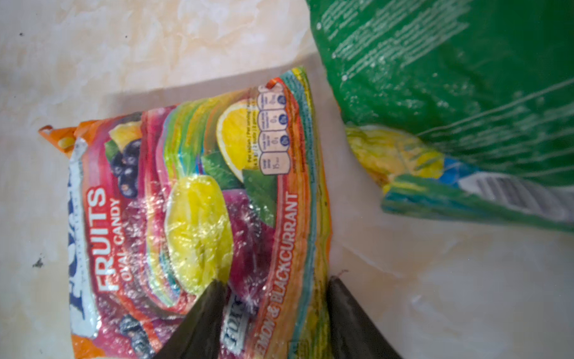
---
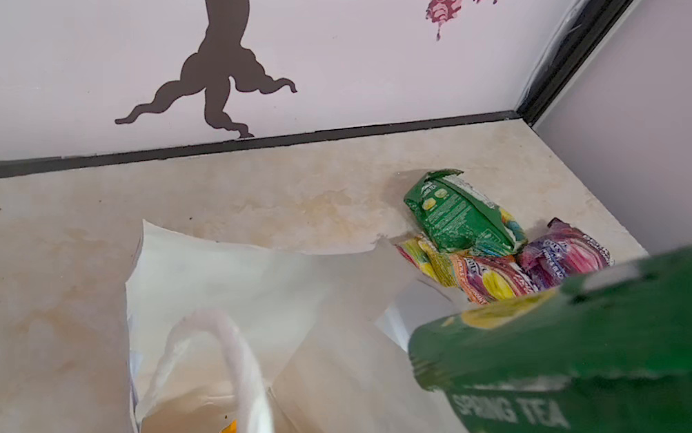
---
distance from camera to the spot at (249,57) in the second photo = 59 centimeters
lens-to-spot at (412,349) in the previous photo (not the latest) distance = 9 centimeters
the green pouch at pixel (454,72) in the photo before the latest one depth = 7 centimeters
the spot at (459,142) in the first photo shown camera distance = 7 centimeters
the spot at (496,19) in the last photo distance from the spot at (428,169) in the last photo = 24 centimeters
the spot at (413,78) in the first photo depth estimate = 7 centimeters
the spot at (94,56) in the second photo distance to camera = 47 centimeters
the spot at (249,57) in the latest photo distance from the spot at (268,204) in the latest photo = 18 centimeters
